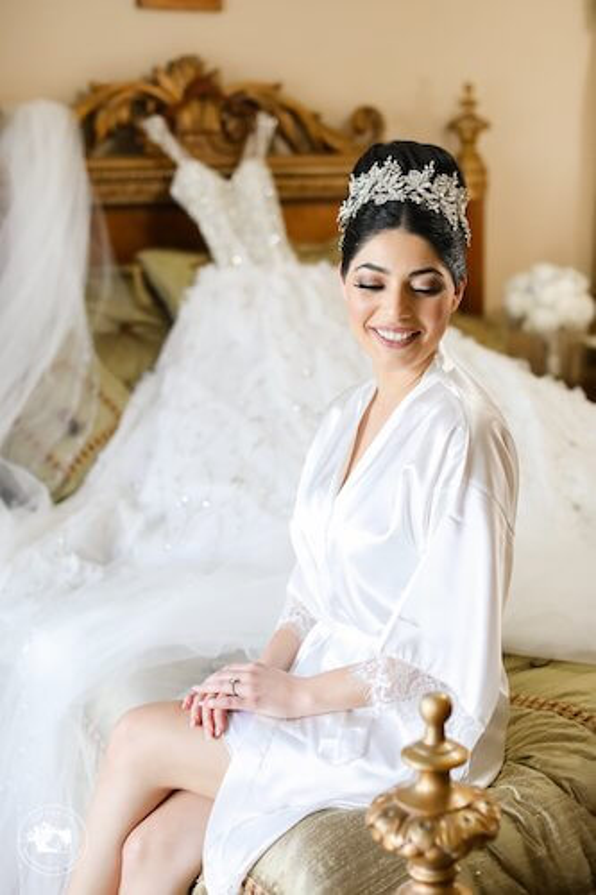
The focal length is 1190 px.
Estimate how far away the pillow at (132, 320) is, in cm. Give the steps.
Endpoints: (143, 274), (108, 371)
Physical size ~ 27.5 cm
Size in pixels = sqrt((143 - 108)**2 + (371 - 274)**2) = 103 px
Depth = focal length * physical size / size in pixels = 1190 * 27.5 / 103 = 317.7 cm
